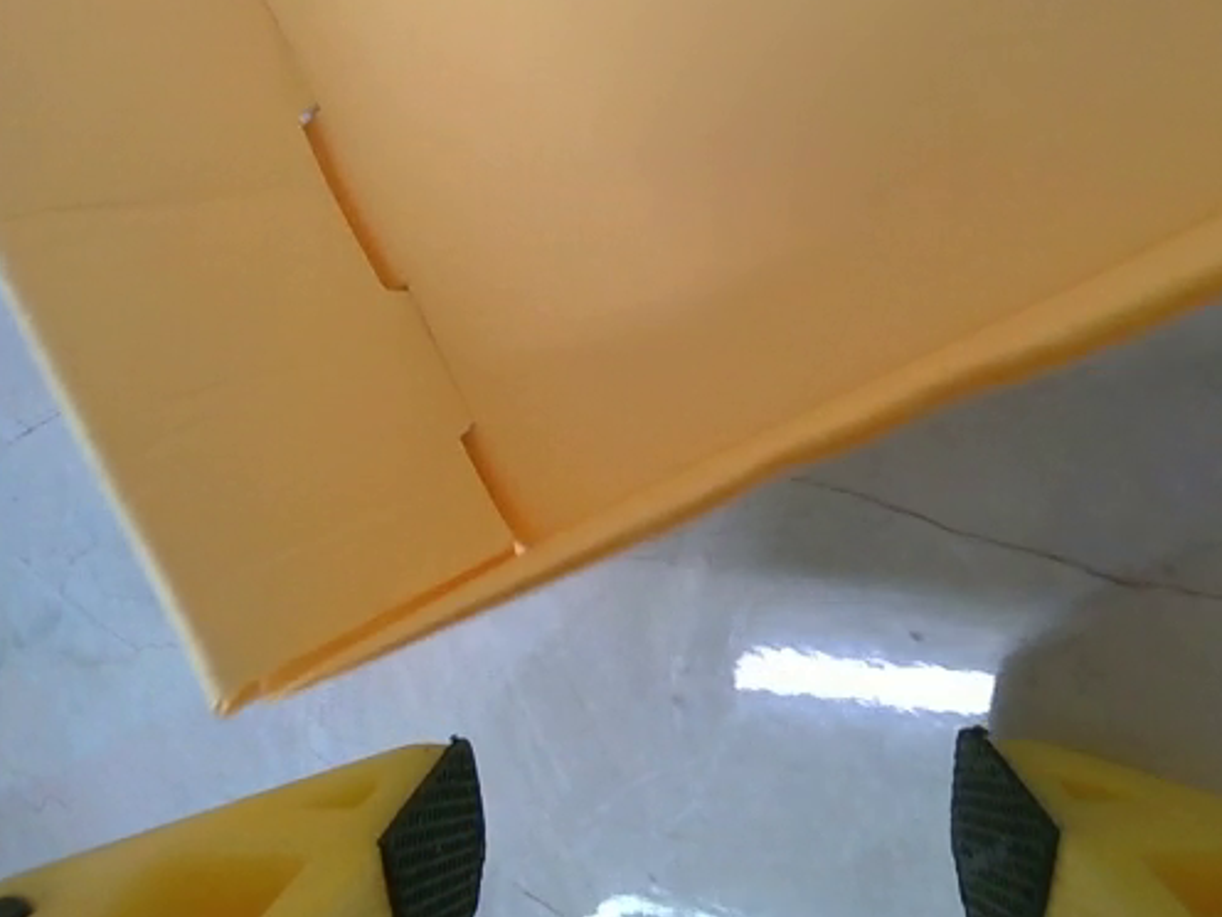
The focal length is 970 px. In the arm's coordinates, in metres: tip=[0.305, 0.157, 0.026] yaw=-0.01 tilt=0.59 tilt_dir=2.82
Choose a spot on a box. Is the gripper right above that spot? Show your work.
Box: at (457, 203)
Where the gripper would land: (806, 699)
Error right in the picture ≈ -0.048 m
Error up in the picture ≈ 0.054 m
Picture right, in the arm's axes = (cos(yaw), sin(yaw)) = (cos(-0.01), sin(-0.01)) = (1.000, -0.010)
Picture up, in the arm's axes = (-sin(yaw), cos(yaw)) = (0.010, 1.000)
Move = error right × picture right + error up × picture up = -0.048 × (1.000, -0.010) + 0.054 × (0.010, 1.000) = (-0.047, 0.054) m
Goal = tip + move = (0.305, 0.157) + (-0.047, 0.054) = (0.258, 0.211) m
Distance to move = √((-0.047)² + 0.054²) = 0.072 m
Lined up (within 0.02 m)? 0.072 ≥ 0.02, so no
